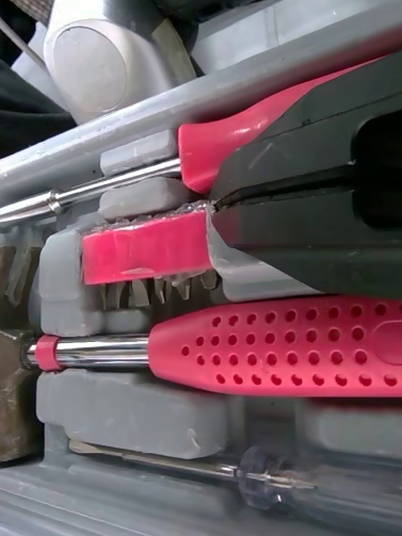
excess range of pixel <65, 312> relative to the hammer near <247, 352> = 3.5 cm
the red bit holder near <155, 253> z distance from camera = 11.4 cm
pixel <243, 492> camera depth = 9.7 cm
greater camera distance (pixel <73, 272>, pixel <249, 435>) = pixel <73, 272>
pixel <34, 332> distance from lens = 14.3 cm
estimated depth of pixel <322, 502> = 9.0 cm
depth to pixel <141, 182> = 12.4 cm
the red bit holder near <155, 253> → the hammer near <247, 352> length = 3.7 cm
